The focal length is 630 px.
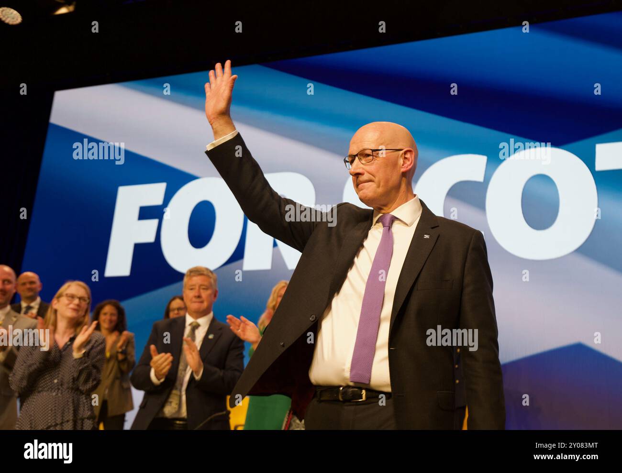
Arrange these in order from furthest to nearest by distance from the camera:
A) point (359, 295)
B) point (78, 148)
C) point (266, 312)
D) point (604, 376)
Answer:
point (78, 148) → point (266, 312) → point (604, 376) → point (359, 295)

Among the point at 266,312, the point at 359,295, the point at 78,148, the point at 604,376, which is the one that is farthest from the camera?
the point at 78,148

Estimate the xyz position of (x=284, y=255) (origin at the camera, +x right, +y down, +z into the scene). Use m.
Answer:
(-0.21, 0.16, 5.16)

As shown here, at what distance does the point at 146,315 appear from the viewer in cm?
550

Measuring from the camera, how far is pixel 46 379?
3.95 metres

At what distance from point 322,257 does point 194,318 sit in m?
2.70

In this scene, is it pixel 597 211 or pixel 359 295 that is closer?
pixel 359 295

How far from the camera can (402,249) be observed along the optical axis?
2.13 m

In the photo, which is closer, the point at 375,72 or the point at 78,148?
the point at 375,72

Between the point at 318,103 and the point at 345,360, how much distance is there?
147 inches

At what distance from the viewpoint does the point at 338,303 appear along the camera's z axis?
209cm

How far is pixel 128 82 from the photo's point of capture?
6133 mm

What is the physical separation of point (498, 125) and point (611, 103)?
0.78 metres

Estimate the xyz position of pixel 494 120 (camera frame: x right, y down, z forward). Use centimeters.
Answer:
(138, -87, 477)

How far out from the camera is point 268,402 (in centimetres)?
405

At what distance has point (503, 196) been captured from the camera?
4.64m

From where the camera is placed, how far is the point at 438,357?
77.1 inches

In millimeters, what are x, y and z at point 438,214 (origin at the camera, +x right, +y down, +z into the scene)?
(957, -165, 4766)

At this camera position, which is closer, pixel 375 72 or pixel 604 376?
pixel 604 376

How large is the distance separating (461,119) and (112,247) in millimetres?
3252

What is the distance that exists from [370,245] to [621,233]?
2.88 metres

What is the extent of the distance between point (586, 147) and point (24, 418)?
416 cm

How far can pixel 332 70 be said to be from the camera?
5.38m
